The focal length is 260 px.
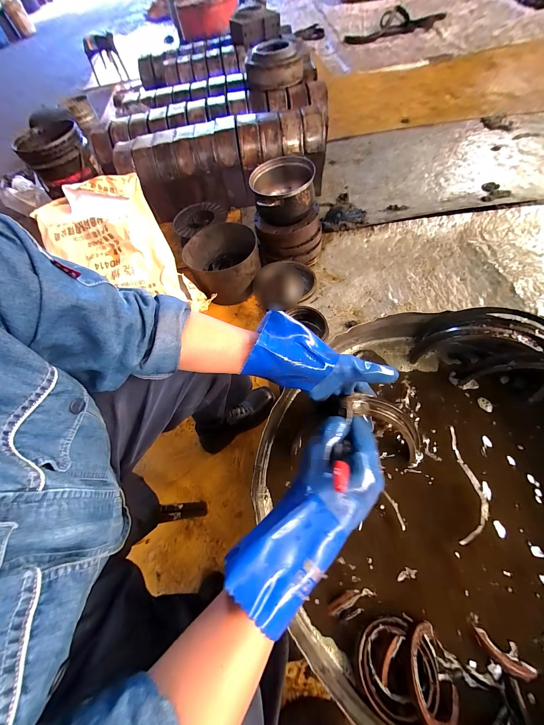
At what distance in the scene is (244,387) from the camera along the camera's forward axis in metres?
0.670

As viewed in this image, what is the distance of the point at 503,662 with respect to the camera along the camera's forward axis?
30.8 cm

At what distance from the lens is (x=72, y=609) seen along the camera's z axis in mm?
182

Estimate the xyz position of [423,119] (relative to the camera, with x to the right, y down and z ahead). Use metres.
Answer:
(0.953, -1.531, 1.630)

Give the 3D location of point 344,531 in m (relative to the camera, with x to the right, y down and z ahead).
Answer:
(0.074, 0.172, 0.263)

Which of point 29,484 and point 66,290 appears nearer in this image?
point 29,484

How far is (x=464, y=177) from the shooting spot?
52.50 inches

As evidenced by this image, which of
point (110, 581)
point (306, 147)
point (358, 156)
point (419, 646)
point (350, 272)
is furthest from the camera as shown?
point (358, 156)

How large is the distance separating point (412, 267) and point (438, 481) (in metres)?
0.863

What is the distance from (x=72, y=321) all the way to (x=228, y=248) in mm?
895

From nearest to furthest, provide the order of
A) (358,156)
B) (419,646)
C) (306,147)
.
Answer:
(419,646), (306,147), (358,156)

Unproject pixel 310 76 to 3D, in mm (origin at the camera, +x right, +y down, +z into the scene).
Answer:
(200, -1481, 1339)

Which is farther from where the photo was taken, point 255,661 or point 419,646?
point 419,646

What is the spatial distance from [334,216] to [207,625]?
1.244 metres

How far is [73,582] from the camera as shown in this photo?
0.190 meters

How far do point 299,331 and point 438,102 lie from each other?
2710 millimetres

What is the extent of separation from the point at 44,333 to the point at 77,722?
0.930 ft

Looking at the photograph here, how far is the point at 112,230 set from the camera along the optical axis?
733 millimetres

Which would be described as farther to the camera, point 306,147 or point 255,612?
point 306,147

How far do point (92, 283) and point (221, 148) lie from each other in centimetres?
116.9

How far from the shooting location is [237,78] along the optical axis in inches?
54.02

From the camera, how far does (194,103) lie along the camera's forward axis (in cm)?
132.0

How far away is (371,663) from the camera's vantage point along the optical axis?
32.2 centimetres
